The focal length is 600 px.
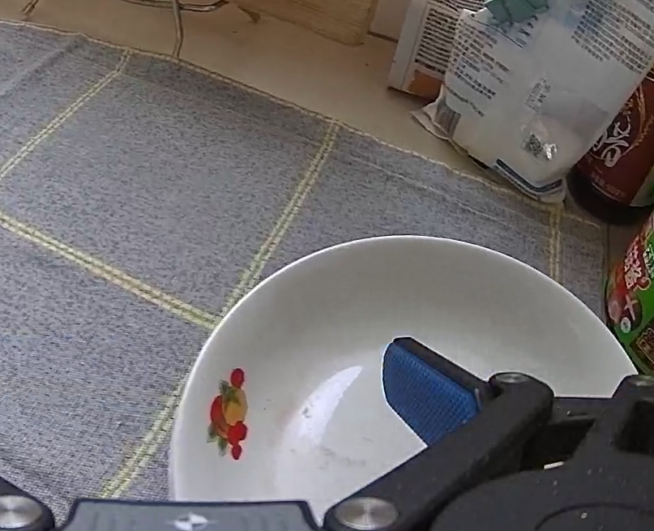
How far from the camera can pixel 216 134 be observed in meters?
0.338

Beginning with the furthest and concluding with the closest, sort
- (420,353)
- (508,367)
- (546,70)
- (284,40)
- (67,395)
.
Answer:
(284,40), (546,70), (508,367), (67,395), (420,353)

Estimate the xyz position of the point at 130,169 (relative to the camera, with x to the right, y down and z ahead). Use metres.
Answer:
(-0.105, -0.051, 0.307)

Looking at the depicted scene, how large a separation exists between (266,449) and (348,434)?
32mm

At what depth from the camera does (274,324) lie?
224 millimetres

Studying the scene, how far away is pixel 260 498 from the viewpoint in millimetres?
197

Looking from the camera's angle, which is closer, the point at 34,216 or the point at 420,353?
the point at 420,353

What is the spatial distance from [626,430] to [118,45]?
383 mm

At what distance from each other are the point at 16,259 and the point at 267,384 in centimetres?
13.7

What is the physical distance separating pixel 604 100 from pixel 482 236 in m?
0.100

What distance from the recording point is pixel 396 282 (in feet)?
0.810

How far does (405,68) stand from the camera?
0.384 m

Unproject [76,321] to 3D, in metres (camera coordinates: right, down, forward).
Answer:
(-0.107, 0.026, 0.245)

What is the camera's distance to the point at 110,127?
1.064ft

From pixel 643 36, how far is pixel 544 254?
0.421ft

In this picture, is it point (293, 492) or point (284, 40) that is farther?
point (284, 40)

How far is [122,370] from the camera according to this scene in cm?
23.7

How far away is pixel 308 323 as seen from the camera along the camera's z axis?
0.233 meters

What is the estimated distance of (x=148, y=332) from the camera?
0.250 meters

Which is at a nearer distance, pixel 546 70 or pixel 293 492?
pixel 293 492

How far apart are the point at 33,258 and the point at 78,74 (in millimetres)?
154

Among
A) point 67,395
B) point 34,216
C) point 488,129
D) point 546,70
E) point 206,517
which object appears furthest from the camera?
point 488,129

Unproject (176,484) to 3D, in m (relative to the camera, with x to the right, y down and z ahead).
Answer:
(-0.042, 0.067, 0.169)
